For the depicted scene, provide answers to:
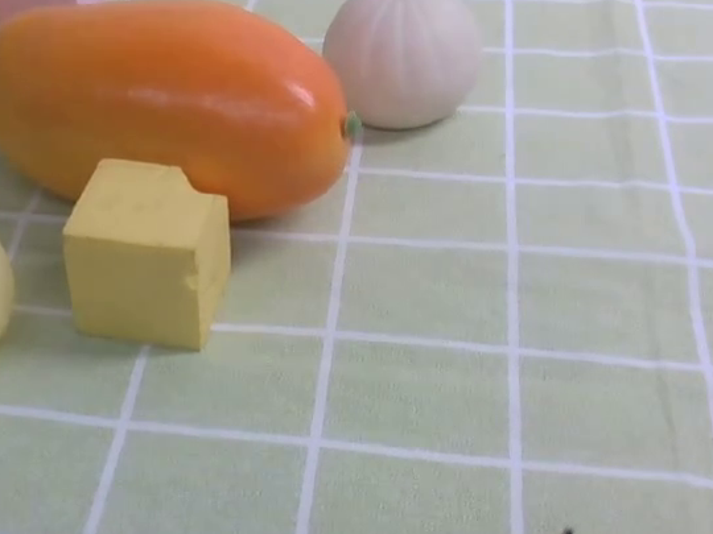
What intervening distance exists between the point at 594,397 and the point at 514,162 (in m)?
0.101

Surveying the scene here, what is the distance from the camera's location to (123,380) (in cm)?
29.8

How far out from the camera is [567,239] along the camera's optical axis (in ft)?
1.138

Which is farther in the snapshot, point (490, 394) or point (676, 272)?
point (676, 272)

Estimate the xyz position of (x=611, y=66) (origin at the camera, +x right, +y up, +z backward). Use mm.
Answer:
(85, 67, -421)

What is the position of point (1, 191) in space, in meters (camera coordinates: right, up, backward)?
(-0.108, 0.023, -0.358)

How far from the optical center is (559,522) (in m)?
0.268

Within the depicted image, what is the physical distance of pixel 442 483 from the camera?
275 millimetres

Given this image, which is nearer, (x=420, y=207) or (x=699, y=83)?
(x=420, y=207)

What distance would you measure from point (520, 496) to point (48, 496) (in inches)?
4.25

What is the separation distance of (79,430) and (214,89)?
3.78 inches

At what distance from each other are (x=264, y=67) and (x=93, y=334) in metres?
0.083

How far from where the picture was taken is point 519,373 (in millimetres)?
304

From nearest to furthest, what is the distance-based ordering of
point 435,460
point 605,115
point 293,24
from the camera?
1. point 435,460
2. point 605,115
3. point 293,24

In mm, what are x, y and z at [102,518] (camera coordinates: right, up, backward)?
(-57, -57, -264)

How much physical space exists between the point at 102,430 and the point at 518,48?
0.720 feet

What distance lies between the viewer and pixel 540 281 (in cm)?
33.3

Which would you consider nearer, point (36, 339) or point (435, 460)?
point (435, 460)

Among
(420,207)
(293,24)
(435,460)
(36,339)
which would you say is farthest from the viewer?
(293,24)

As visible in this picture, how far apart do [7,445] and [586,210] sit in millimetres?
178

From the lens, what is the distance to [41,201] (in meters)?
0.355

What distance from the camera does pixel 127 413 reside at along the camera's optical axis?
0.289m

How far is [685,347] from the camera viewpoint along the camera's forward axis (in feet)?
1.026
